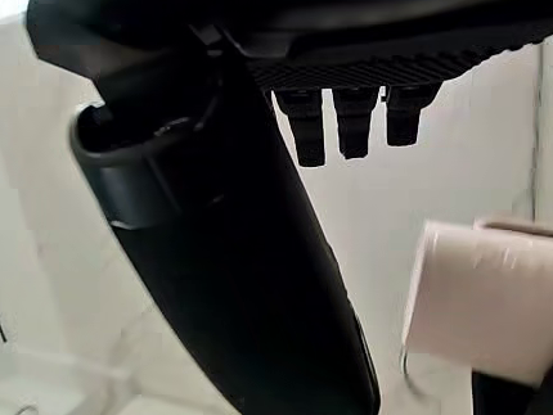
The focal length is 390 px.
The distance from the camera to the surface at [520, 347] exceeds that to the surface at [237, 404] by 80 mm.
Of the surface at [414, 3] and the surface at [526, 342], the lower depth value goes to the surface at [414, 3].
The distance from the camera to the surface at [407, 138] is 148 mm.
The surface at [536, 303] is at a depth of 164 mm.
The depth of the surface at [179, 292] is 67 mm.
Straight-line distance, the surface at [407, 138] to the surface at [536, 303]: 94 mm.
